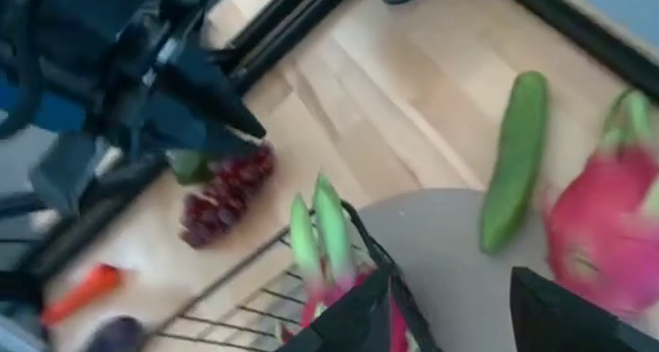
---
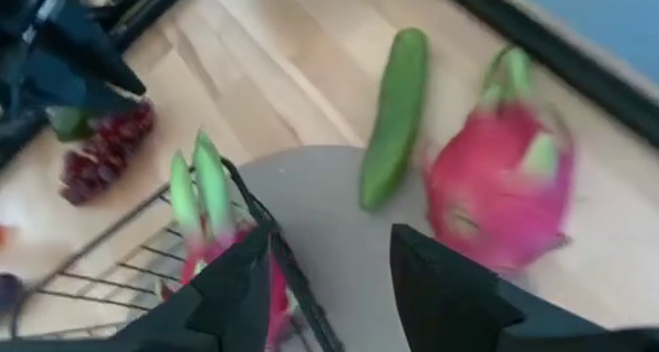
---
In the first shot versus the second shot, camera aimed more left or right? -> left
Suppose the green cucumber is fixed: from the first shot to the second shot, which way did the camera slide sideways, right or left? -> right
